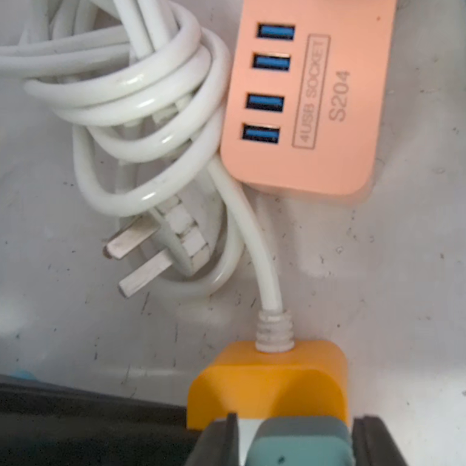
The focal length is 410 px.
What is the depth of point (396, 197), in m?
0.149
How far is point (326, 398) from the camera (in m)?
0.128
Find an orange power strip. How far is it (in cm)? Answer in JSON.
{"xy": [300, 136], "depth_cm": 12.8}
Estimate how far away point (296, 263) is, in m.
0.155
